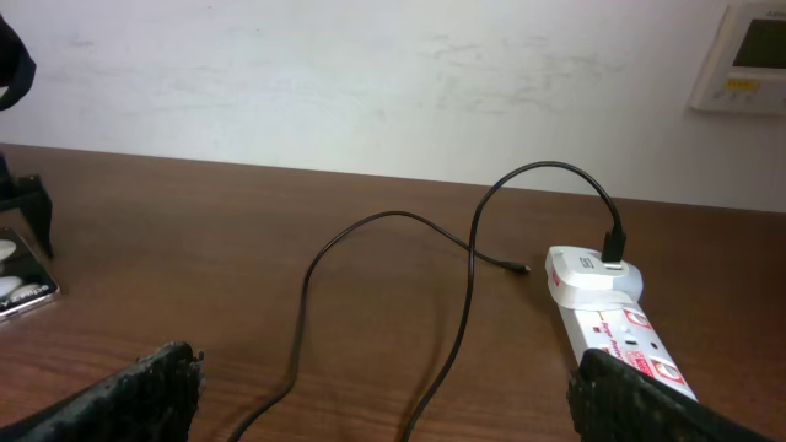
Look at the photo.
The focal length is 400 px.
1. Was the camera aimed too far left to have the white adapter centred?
yes
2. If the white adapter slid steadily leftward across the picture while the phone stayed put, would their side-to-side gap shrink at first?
yes
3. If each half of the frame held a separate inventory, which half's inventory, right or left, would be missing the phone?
right
